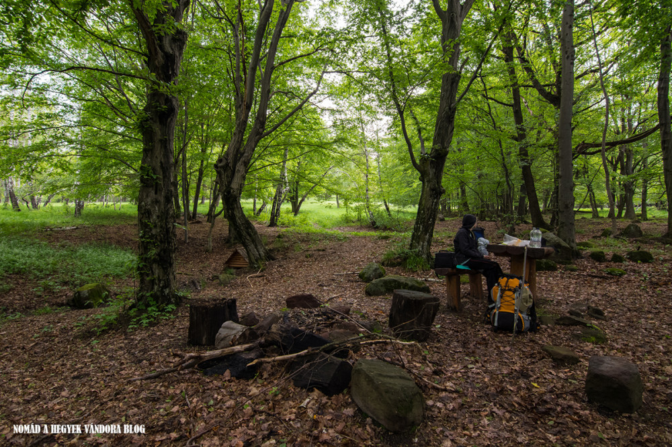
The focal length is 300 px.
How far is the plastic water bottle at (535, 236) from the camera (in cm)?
480.1
